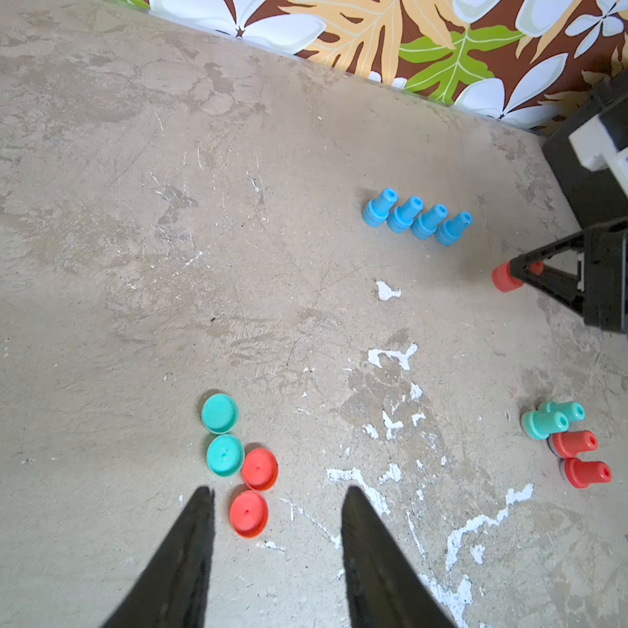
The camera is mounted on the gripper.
left or right of the jaws: the red cap at (259, 472) Answer: For the red cap at (259, 472), it's left.
What's the approach-axis offset to the red cap at (259, 472) from the fingertips? Answer: Roughly 11.3 cm ahead of the tips.
